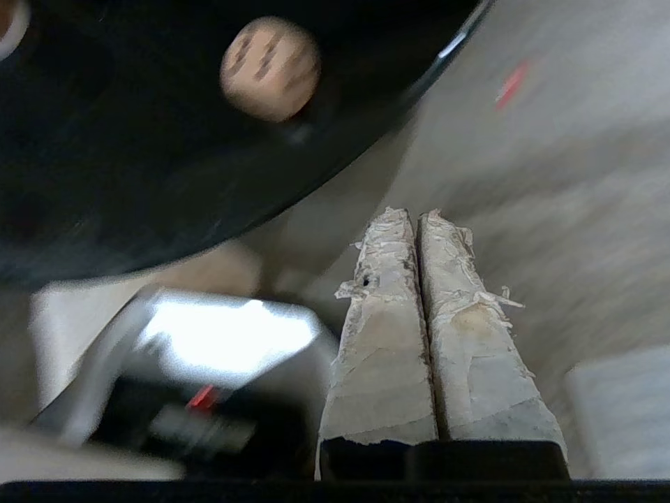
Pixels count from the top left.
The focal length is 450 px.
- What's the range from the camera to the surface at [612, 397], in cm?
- 61.2 centimeters
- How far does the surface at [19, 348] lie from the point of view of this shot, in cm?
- 97.3 centimeters
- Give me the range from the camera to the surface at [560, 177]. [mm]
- 686 millimeters
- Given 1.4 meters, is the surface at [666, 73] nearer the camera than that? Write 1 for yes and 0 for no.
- 1
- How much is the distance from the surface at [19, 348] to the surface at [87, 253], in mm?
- 745 millimeters
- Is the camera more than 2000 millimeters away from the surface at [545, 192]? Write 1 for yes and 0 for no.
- 0
